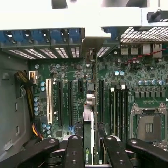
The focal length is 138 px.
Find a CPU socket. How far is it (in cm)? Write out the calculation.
Location: (149, 127)
Edge pixels: (129, 122), (167, 122)
Size in the image = 167 - 129 = 38 px
Real size ≈ 7.8 cm
Depth = focal length * real size / size in the image = 138 * 7.8 / 38 = 28.3 cm
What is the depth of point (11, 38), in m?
0.16
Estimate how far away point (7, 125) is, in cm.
19.3
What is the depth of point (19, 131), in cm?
22.6
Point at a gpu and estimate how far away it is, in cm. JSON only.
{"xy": [88, 138], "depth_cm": 13.3}
